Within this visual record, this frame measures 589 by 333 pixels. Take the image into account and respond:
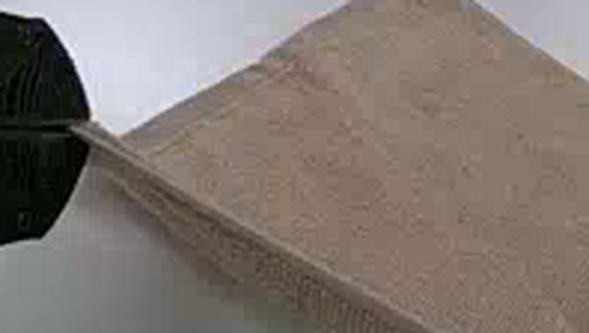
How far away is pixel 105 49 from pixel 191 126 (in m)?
0.059

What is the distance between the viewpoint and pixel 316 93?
1.048 ft

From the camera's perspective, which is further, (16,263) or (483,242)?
(483,242)

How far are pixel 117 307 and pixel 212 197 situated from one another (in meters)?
0.059

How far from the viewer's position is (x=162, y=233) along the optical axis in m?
0.251

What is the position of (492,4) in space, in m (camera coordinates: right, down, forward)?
(0.128, -0.105, 0.410)

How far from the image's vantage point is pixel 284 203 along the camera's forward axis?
275mm

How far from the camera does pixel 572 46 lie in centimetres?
40.5

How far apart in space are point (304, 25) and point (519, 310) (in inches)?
7.14

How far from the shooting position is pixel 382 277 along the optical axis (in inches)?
10.39

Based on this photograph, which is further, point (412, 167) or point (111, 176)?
point (412, 167)

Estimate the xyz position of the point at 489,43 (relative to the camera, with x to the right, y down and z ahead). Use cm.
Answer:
(11.7, -7.4, 38.0)

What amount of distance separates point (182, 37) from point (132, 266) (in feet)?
0.422

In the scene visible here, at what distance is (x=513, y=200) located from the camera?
308 millimetres

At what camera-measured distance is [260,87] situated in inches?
12.26

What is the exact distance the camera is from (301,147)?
11.67 inches

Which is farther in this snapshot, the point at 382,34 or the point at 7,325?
the point at 382,34
